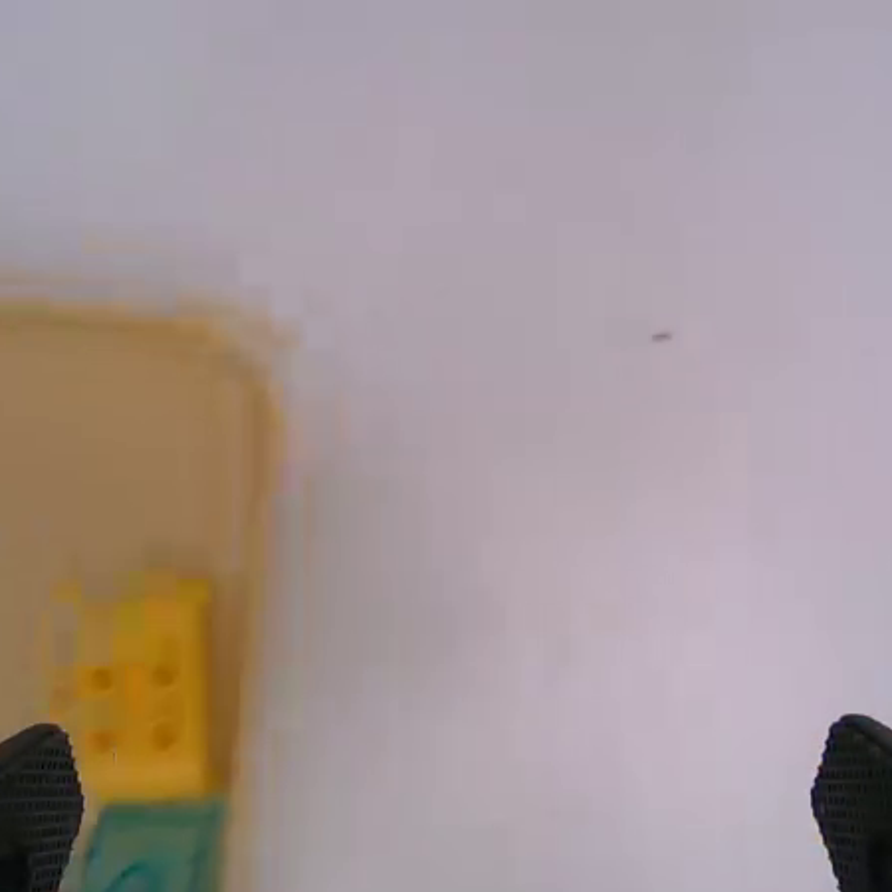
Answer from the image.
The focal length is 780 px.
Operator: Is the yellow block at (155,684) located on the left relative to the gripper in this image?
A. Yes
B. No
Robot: A
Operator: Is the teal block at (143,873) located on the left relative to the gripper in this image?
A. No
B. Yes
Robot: B
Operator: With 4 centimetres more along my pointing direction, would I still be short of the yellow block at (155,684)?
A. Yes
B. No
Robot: A
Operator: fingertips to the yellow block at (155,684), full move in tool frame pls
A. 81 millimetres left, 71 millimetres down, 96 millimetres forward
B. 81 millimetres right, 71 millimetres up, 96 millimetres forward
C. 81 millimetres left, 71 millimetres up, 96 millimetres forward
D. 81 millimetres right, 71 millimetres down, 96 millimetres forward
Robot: A
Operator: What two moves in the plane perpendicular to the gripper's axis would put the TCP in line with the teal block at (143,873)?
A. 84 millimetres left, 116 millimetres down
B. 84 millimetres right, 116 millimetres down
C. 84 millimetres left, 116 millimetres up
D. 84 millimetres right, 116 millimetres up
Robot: A
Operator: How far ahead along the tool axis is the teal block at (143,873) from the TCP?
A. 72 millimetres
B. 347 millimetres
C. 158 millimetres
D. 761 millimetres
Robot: A
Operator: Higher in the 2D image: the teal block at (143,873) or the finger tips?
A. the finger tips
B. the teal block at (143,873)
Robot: A
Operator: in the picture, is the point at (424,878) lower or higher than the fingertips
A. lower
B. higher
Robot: A
